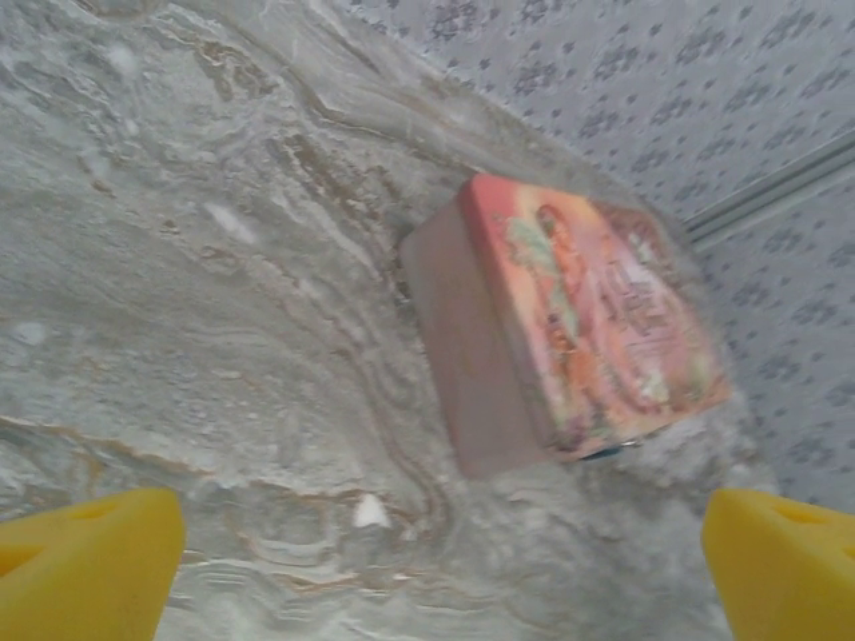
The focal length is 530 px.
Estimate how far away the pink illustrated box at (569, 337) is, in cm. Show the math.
Actual span ≈ 17.9 cm
Edges: (528, 184), (600, 452)
Apparent span = √((600 − 528)² + (452 − 184)²) = 278 px
Distance = focal length × actual span ÷ apparent span = 530 × 17.9 ÷ 278 = 34.1 cm
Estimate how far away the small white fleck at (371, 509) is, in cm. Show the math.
Actual span ≈ 1.9 cm
Edges: (352, 511), (386, 509)
Apparent span = √((386 − 352)² + (511 − 509)²) = 34 px
Distance = focal length × actual span ÷ apparent span = 530 × 1.9 ÷ 34 = 29.6 cm
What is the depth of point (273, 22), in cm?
38.7
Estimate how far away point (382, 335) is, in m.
0.337
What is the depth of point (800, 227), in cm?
74.0
